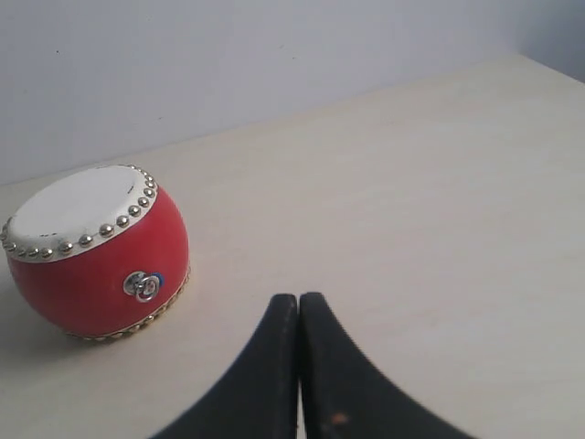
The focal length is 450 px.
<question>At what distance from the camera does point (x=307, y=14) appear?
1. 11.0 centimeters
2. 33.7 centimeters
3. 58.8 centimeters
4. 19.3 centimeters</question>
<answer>3</answer>
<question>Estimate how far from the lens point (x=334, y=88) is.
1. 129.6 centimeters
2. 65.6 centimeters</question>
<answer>2</answer>
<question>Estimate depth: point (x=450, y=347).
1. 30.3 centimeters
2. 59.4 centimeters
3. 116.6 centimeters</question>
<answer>1</answer>
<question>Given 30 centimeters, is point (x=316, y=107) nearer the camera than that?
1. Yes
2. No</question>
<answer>2</answer>
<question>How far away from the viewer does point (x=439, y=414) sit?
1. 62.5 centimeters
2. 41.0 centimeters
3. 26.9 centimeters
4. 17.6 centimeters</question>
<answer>3</answer>
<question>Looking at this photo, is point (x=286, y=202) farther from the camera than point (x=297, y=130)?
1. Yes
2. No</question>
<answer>2</answer>
